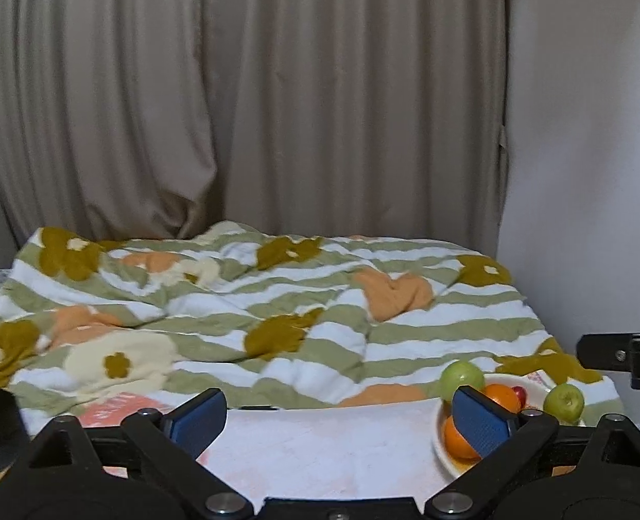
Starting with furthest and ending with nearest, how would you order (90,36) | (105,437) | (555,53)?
(90,36) > (555,53) > (105,437)

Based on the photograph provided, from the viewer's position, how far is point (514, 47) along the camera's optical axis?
3.755ft

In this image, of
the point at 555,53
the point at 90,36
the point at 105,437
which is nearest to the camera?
the point at 105,437

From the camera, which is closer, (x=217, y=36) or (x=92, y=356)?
(x=92, y=356)

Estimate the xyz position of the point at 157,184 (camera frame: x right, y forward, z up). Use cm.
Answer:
(-59.6, 131.8, 29.1)

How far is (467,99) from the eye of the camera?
1.32m

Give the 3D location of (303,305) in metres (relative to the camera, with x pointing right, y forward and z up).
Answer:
(-0.044, 0.999, -0.117)

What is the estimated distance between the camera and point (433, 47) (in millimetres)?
1258

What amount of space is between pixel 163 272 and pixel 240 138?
57.0 centimetres

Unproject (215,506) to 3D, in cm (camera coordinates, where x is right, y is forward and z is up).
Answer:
(-1.9, 5.7, -4.3)

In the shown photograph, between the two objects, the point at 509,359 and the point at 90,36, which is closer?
the point at 509,359

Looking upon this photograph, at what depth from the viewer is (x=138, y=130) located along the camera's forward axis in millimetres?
1248

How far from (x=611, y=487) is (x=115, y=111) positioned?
1519 millimetres

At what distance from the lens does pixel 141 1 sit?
1.03 m

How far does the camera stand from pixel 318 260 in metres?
1.24

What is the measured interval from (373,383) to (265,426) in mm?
361

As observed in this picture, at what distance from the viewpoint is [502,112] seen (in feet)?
4.24

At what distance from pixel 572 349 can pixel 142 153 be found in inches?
62.98

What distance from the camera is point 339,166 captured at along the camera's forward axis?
1.46 meters

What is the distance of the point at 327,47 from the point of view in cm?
126.2

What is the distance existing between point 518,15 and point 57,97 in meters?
1.75

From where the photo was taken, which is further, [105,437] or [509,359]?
[509,359]

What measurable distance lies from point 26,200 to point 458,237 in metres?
1.90
